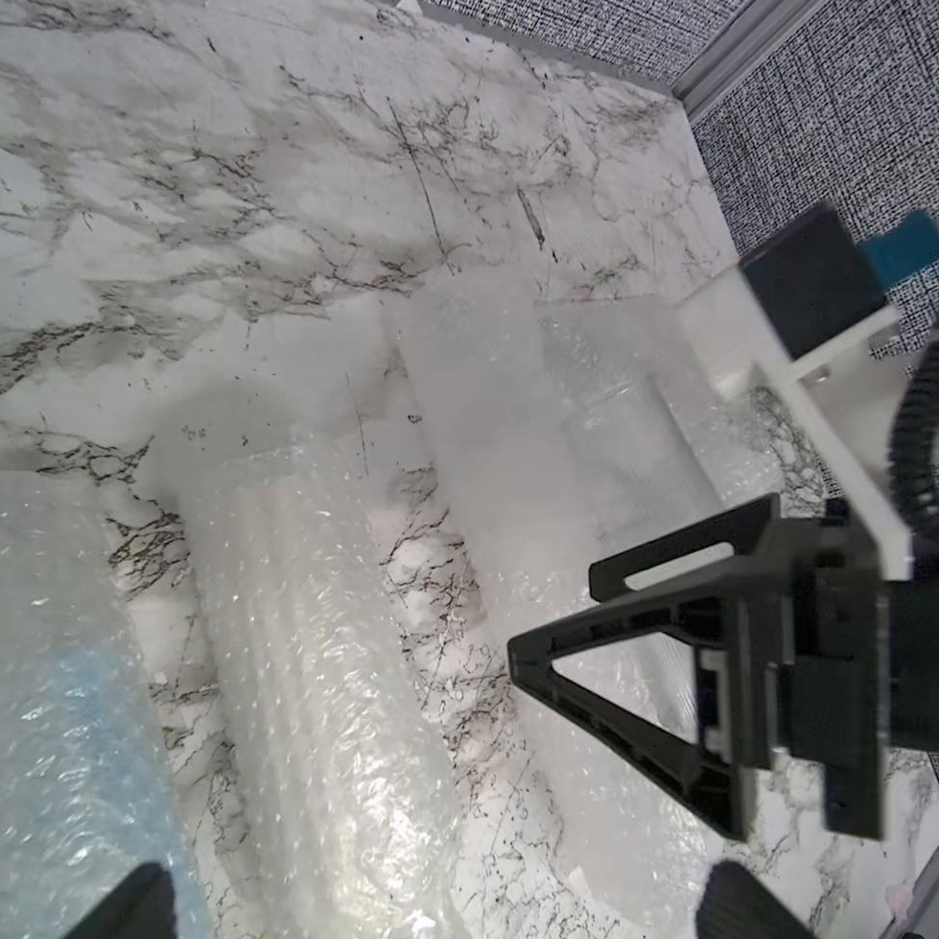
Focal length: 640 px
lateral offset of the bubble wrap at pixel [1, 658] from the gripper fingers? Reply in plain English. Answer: The horizontal offset in the image from the tool tip to the bubble wrap at pixel [1, 658] is 0.125 meters left.
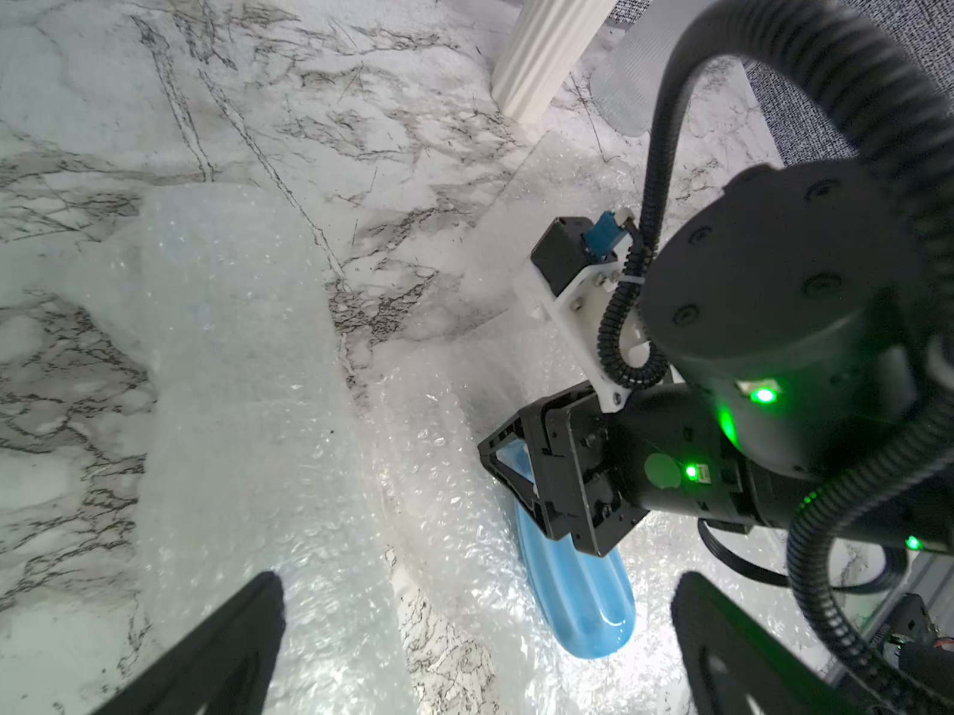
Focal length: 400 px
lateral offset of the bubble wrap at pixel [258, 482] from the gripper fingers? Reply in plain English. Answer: The horizontal offset in the image from the tool tip to the bubble wrap at pixel [258, 482] is 0.084 meters left.
